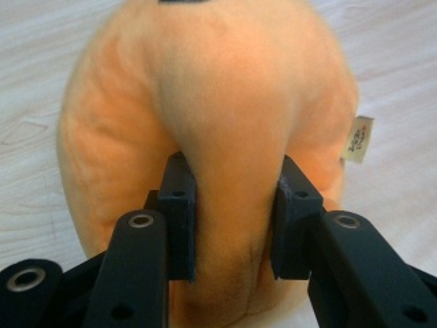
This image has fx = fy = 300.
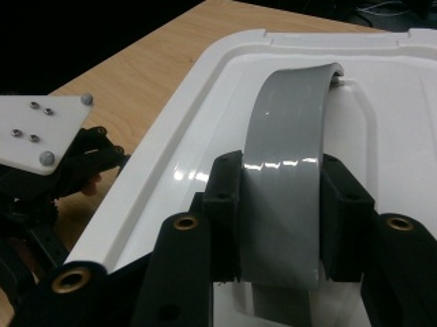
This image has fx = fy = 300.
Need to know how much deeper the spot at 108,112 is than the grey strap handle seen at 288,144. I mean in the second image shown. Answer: 318 mm
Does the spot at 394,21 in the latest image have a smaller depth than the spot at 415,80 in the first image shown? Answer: no
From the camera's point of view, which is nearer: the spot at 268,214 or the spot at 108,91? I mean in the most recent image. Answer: the spot at 268,214
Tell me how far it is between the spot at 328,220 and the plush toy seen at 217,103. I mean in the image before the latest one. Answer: 42 mm
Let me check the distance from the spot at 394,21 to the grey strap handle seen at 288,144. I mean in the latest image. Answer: 1940 mm
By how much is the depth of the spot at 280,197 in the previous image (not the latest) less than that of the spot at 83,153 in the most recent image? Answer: 152 mm
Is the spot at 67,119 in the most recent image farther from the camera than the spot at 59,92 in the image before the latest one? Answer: no
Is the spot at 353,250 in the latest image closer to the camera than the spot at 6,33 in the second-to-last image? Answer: yes
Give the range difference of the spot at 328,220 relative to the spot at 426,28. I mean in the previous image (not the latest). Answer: -154 mm
